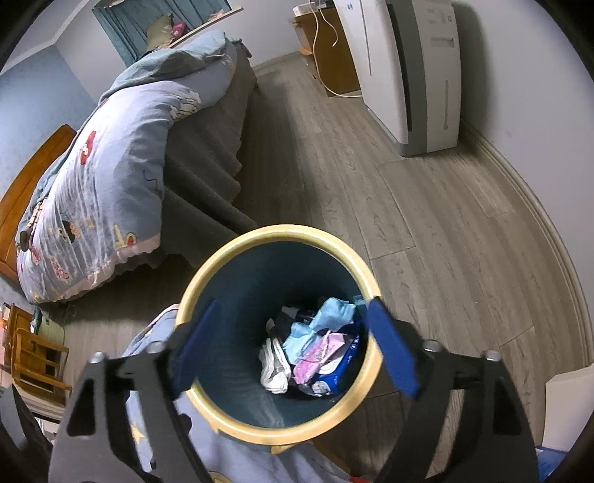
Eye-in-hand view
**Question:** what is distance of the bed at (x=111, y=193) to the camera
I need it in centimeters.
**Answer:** 24.3 cm

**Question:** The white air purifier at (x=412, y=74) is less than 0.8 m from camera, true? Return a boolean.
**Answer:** true

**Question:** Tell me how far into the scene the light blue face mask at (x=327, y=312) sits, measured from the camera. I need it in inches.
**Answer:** 12.8 in

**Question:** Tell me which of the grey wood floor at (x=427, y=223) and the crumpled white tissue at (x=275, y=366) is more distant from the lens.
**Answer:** the grey wood floor

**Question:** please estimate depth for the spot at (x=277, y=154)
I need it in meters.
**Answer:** 0.873 m

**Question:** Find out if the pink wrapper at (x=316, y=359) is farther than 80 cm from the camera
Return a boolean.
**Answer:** false

